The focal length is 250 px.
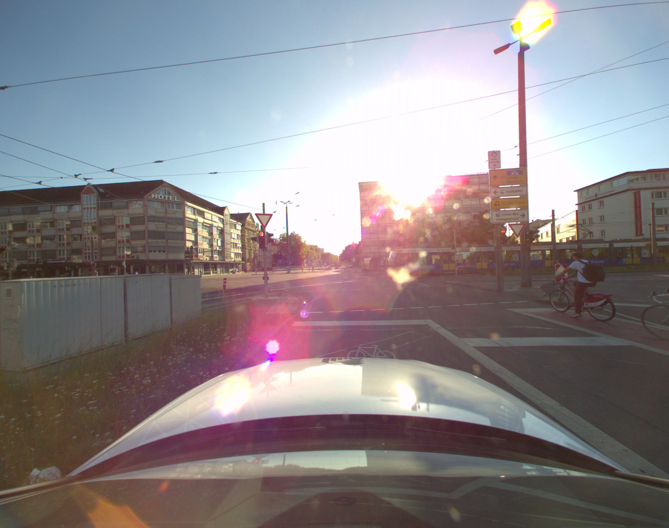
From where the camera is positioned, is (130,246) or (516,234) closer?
(516,234)

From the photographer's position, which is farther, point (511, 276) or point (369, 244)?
point (369, 244)

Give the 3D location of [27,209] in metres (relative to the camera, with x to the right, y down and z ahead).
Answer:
(-65.58, -10.99, 52.63)

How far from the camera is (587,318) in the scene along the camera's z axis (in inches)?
258

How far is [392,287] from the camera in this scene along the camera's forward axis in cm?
1575

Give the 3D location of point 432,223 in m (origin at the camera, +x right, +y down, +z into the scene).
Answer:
(20.03, -8.25, 53.63)

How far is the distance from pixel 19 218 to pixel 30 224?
319cm

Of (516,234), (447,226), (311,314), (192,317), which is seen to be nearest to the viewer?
(192,317)

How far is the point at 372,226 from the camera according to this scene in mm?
55099

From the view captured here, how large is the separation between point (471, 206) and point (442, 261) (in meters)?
33.0

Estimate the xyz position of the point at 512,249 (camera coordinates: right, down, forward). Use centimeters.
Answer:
(1985, -152, 2869)

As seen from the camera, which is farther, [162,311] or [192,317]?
[192,317]

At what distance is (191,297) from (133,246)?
191 ft

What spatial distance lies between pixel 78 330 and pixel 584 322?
10048mm

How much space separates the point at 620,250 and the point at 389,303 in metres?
35.6

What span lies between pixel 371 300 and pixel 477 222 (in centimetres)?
5168

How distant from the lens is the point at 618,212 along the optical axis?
4512cm

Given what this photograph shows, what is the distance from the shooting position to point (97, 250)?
5021cm

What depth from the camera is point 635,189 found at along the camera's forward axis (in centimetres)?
4268

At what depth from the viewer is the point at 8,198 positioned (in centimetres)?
5688

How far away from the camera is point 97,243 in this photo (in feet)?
165

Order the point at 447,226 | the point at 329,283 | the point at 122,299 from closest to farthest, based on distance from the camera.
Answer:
the point at 122,299 → the point at 329,283 → the point at 447,226

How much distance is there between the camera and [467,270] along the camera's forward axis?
2755 centimetres
